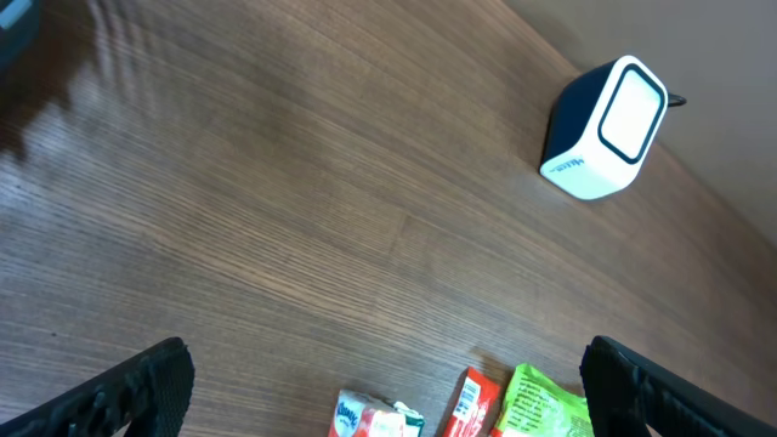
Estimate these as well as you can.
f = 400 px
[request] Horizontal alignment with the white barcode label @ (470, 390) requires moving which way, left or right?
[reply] right
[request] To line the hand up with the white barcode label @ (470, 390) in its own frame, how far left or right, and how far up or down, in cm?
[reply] 7 cm right, 20 cm down
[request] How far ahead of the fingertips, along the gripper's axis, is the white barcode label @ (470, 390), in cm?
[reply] 17 cm
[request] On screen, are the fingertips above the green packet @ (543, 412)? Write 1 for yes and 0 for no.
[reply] 1
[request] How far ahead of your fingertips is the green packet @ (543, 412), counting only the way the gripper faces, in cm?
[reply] 16 cm
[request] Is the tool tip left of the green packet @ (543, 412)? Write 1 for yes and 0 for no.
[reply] 1
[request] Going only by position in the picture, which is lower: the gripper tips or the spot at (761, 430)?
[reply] the spot at (761, 430)
